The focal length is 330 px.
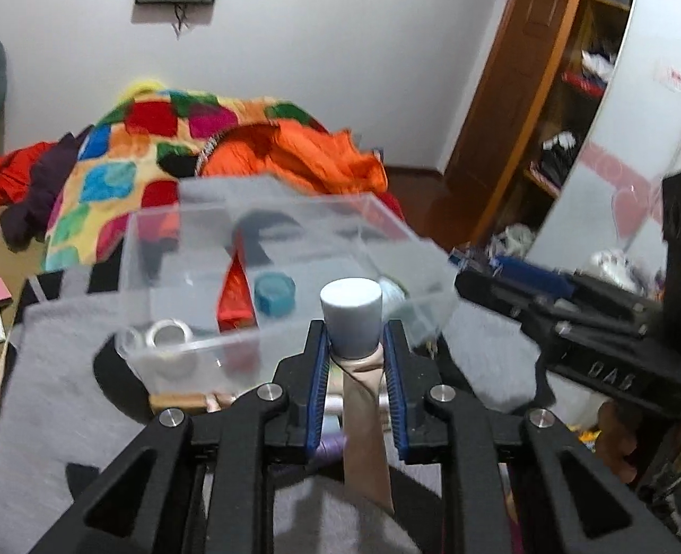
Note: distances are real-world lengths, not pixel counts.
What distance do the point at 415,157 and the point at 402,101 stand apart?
0.52 metres

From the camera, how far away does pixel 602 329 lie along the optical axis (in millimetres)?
106

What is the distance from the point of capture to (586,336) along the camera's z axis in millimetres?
100

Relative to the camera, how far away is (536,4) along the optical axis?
4.263ft

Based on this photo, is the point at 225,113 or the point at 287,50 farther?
the point at 287,50

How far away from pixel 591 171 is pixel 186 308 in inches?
55.10

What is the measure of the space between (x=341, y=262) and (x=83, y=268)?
30.2 centimetres

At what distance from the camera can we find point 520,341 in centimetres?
32.6

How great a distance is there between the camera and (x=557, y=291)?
0.17m

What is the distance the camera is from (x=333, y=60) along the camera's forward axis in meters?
1.56

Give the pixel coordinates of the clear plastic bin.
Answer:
[263,230]

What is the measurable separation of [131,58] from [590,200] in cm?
217.7

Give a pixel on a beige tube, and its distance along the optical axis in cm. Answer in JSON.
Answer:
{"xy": [366, 436], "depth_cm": 11.5}

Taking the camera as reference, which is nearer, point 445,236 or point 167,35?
point 167,35

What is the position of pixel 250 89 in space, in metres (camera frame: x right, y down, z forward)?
(-0.503, -0.999, 1.506)

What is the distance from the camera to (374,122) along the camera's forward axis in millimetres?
1995

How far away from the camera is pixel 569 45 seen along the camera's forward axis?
0.86 meters

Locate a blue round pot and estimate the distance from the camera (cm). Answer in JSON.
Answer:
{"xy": [274, 293], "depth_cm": 28.9}

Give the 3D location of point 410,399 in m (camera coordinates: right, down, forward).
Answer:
(0.018, 0.033, 0.080)
